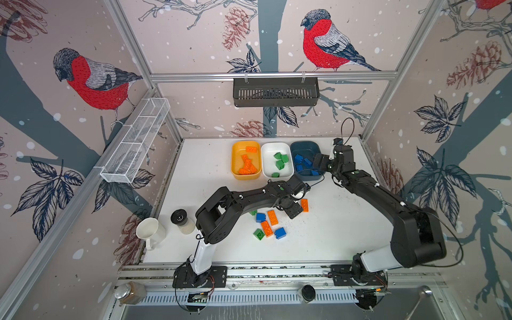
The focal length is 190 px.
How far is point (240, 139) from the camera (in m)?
1.253
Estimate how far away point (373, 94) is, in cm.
105.1
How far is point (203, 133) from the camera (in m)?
1.247
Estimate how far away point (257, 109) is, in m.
1.126
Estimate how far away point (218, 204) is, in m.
0.514
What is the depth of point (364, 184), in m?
0.590
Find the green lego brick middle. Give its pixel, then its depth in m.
(285, 158), 1.096 m
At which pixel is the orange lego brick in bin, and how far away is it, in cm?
(249, 149), 115.5 cm
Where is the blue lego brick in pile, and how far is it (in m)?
(259, 216), 0.895 m
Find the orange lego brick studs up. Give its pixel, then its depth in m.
(272, 216), 0.885 m
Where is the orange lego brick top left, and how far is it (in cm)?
(245, 170), 106.3 cm
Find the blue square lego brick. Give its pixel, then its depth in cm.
(298, 158), 109.3 cm
